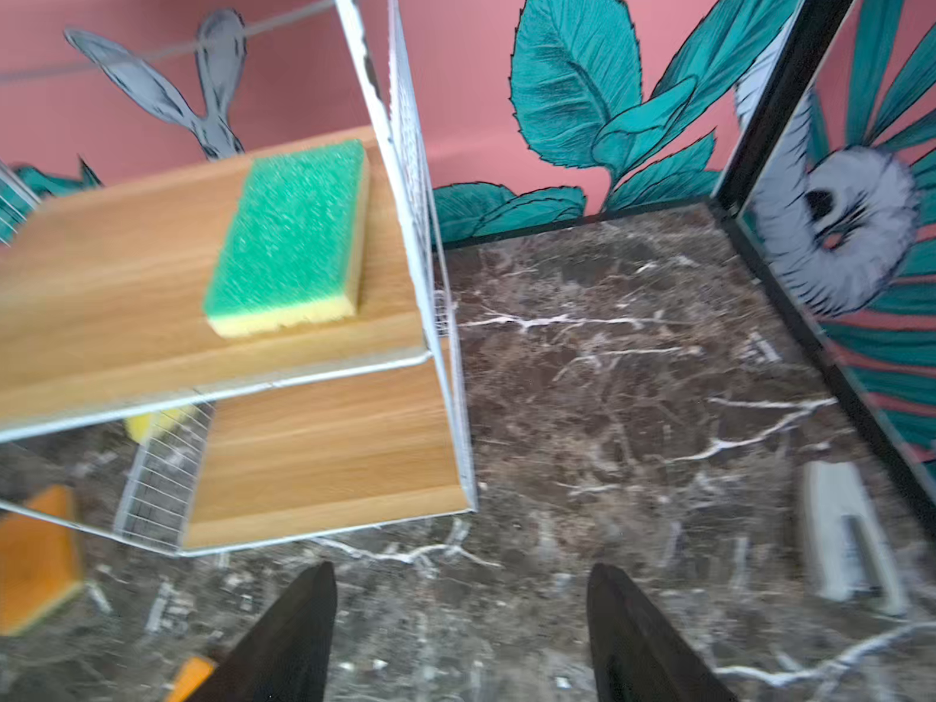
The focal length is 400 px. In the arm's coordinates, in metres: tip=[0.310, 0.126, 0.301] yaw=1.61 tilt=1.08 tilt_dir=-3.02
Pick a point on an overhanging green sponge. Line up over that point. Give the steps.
Overhanging green sponge: pixel (287, 274)
Going straight down, the gripper lands at: (506, 636)
Offset right in the image ≈ -0.084 m
Offset up in the image ≈ 0.122 m
Image right, in the arm's axes = (cos(yaw), sin(yaw)) = (cos(1.61), sin(1.61)) = (-0.039, 0.999)
Image up, in the arm's axes = (-sin(yaw), cos(yaw)) = (-0.999, -0.039)
Move = offset right * image right + offset up * image up = -0.084 * (-0.039, 0.999) + 0.122 * (-0.999, -0.039) = (-0.119, -0.089) m
Target = tip + move = (0.310, 0.126) + (-0.119, -0.089) = (0.191, 0.037) m
Distance to move = sqrt((-0.119)^2 + (-0.089)^2) = 0.149 m
Lined up to begin with (within 0.02 m)? 0.149 >= 0.02, so no
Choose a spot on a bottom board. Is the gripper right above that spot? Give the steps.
Bottom board: pixel (334, 454)
Going straight down, the gripper lands at: (506, 636)
Offset right in the image ≈ -0.172 m
Offset up in the image ≈ 0.150 m
Image right, in the arm's axes = (cos(yaw), sin(yaw)) = (cos(1.61), sin(1.61)) = (-0.039, 0.999)
Image up, in the arm's axes = (-sin(yaw), cos(yaw)) = (-0.999, -0.039)
Move = offset right * image right + offset up * image up = -0.172 * (-0.039, 0.999) + 0.150 * (-0.999, -0.039) = (-0.143, -0.178) m
Target = tip + move = (0.310, 0.126) + (-0.143, -0.178) = (0.167, -0.052) m
Distance to move = sqrt((-0.143)^2 + (-0.178)^2) = 0.228 m
Lined up (within 0.02 m)? 0.228 >= 0.02, so no
